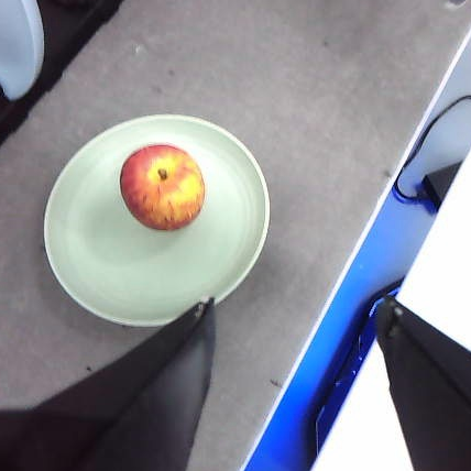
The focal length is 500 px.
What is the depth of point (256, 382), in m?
0.427
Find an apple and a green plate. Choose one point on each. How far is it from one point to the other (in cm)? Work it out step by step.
Apple: at (161, 177), depth ≈ 41.4 cm
Green plate: at (133, 274), depth ≈ 45.7 cm
Offset in the image plane ≈ 9.3 cm
Depth offset = 45.7 − 41.4 = 4.3 cm
Straight-line distance = √(offset in the image plane² + depth offset²) = √(9.3² + 4.3²) = 10.2 cm
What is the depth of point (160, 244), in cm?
46.5
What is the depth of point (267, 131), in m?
0.505
